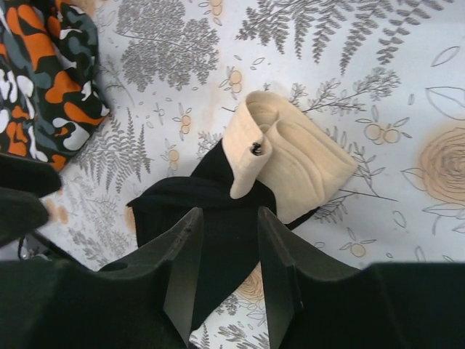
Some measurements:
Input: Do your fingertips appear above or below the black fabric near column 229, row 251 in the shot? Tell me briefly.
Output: The fingertips appear above the black fabric near column 229, row 251 in the shot.
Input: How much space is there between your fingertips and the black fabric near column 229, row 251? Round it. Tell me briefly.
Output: It's 8 cm.
